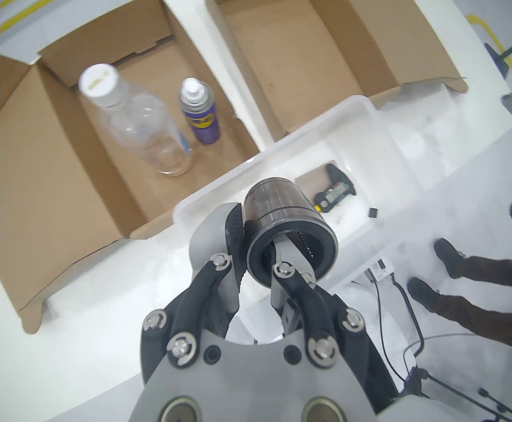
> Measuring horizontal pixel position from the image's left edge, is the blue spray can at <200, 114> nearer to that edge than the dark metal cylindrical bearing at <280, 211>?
yes
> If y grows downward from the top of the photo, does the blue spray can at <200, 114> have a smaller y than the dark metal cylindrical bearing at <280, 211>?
yes
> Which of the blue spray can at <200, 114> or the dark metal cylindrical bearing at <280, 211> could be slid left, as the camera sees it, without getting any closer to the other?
the blue spray can
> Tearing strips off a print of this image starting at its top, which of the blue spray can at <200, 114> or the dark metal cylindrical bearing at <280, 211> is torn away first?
the blue spray can
